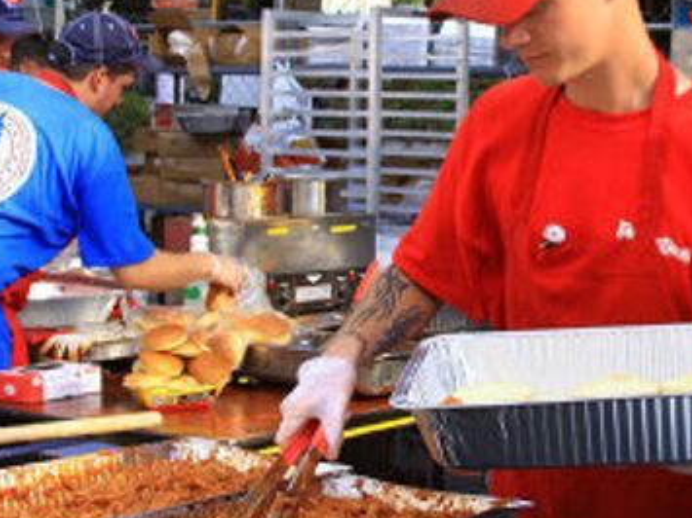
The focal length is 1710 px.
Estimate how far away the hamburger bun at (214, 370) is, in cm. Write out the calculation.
Edges: (187, 369), (236, 369)
Actual span: about 14.4 cm
Apparent span = 236 - 187 = 49 px
Depth = focal length * actual span / apparent span = 1710 * 14.4 / 49 = 502.5 cm
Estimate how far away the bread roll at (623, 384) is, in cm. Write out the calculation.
Edges: (576, 391), (661, 389)
Actual span: about 12.0 cm
Apparent span = sqrt((661 - 576)^2 + (391 - 389)^2) = 85 px
Depth = focal length * actual span / apparent span = 1710 * 12.0 / 85 = 241.4 cm
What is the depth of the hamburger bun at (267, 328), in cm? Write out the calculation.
Edges: (231, 325), (295, 325)
Actual span: about 19.8 cm
Apparent span = 295 - 231 = 64 px
Depth = focal length * actual span / apparent span = 1710 * 19.8 / 64 = 529.0 cm
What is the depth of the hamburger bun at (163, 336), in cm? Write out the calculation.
Edges: (140, 338), (187, 337)
Actual span: about 13.9 cm
Apparent span = sqrt((187 - 140)^2 + (338 - 337)^2) = 47 px
Depth = focal length * actual span / apparent span = 1710 * 13.9 / 47 = 505.7 cm
